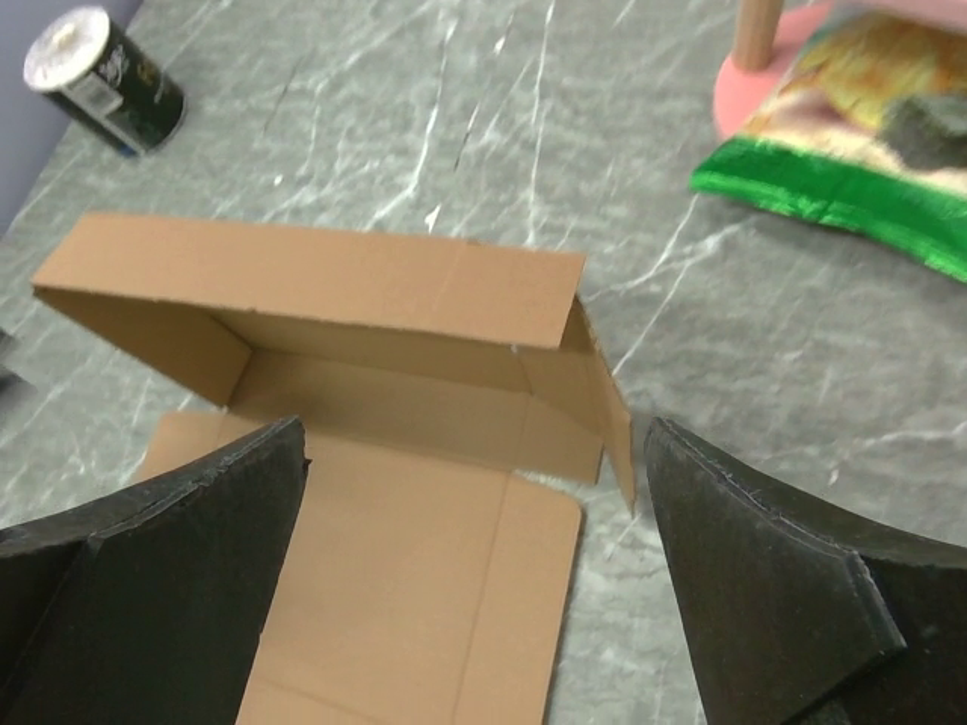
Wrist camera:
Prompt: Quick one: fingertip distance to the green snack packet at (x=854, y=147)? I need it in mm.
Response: About 329 millimetres.

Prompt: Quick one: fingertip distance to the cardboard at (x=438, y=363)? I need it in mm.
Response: About 291 millimetres.

